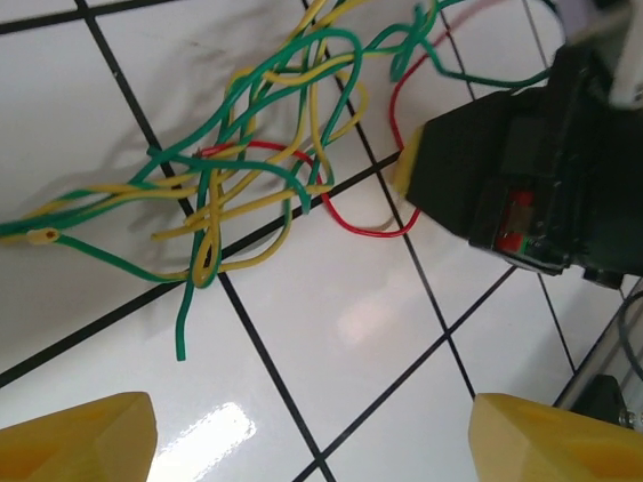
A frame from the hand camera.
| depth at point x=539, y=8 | 34.6 centimetres |
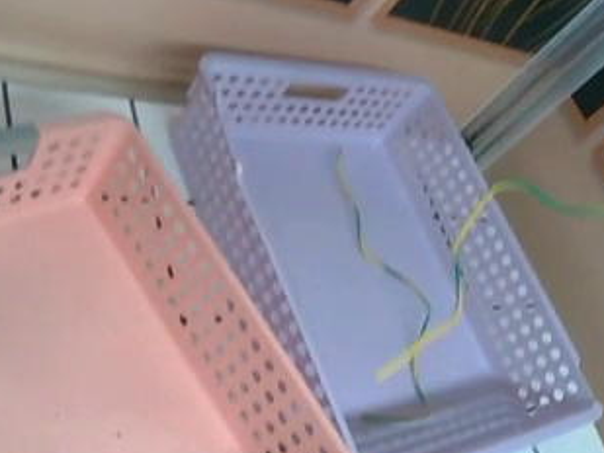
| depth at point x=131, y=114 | 62.3 centimetres |
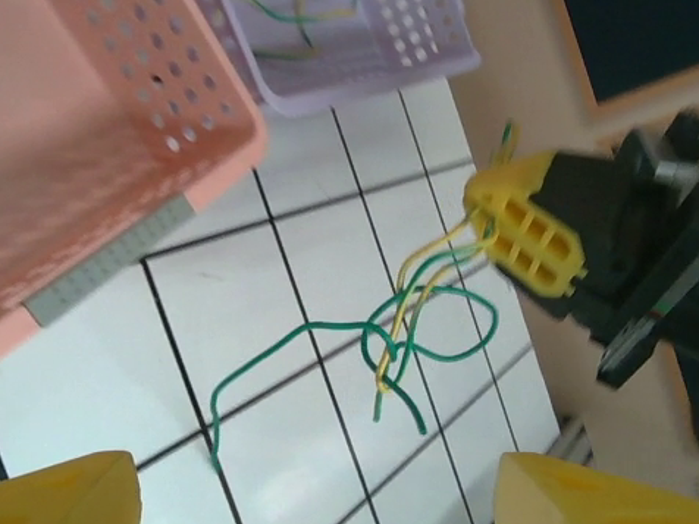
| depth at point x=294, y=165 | 41.0 centimetres |
